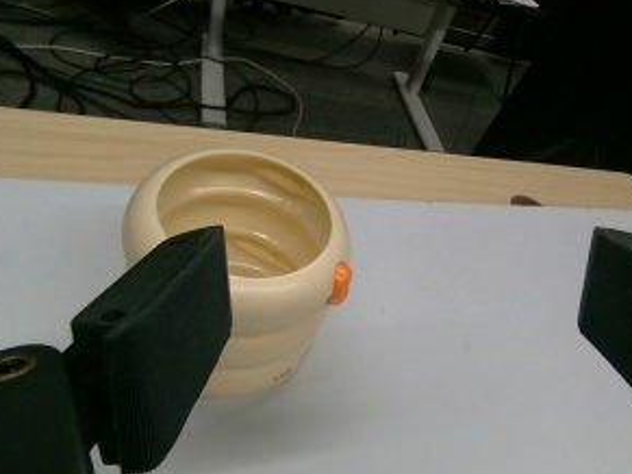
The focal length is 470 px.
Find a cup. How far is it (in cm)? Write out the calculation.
Position in the image: (235, 190)
Edges: (187, 155), (303, 354)
Span in the image = sqrt((303 - 187)**2 + (354 - 155)**2) = 230 px
Actual span ~ 11.3 cm
Depth = focal length * actual span / span in the image = 470 * 11.3 / 230 = 23.1 cm
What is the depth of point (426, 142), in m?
1.56
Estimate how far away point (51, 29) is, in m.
1.30
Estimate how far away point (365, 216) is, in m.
0.38
